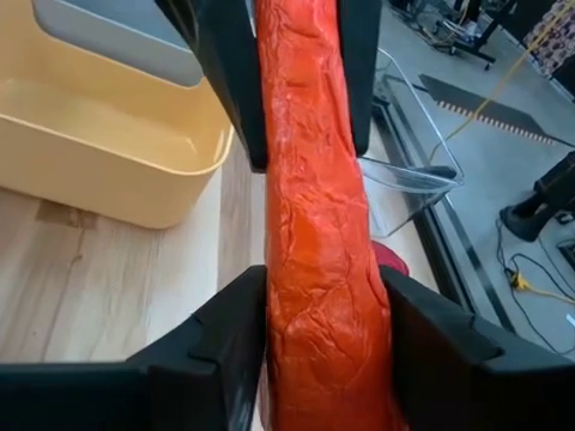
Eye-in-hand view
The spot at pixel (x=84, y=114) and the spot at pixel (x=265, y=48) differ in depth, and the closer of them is the spot at pixel (x=265, y=48).
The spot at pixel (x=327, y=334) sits 7.9cm from the camera.
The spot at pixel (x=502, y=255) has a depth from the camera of 219.4cm.
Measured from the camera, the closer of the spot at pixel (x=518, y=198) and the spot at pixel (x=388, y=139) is the spot at pixel (x=388, y=139).
